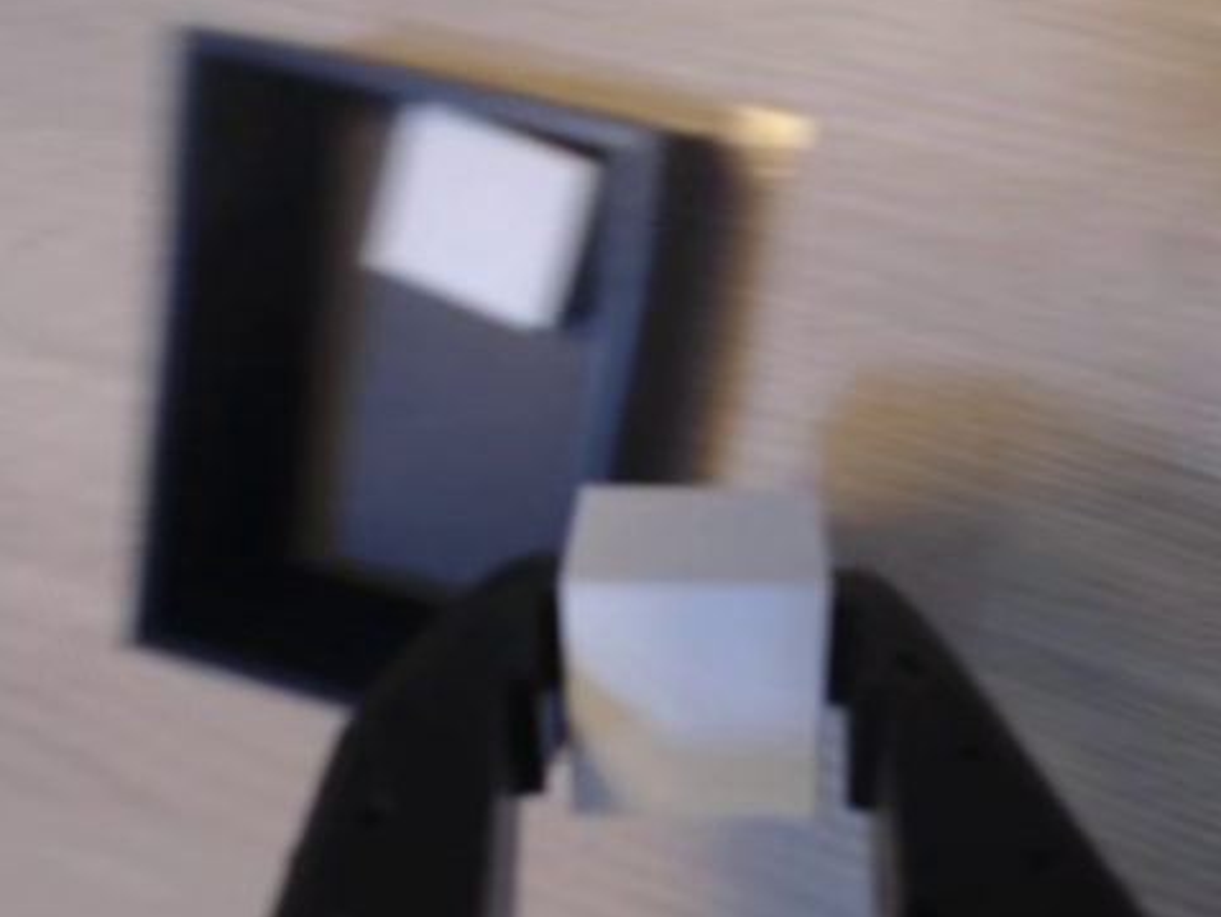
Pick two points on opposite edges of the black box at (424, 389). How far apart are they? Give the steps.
Real size ≈ 7.0 cm
Edge pixels: (168, 347), (687, 433)
Size in the image = sqrt((687 - 168)^2 + (433 - 347)^2) = 526 px
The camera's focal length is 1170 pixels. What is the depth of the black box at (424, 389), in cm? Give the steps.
Depth = focal length * real size / size in the image = 1170 * 7.0 / 526 = 15.6 cm
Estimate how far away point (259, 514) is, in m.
0.162
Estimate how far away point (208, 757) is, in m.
0.183
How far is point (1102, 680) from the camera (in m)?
0.158
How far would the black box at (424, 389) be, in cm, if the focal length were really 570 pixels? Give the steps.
Depth = focal length * real size / size in the image = 570 * 7.0 / 526 = 7.6 cm
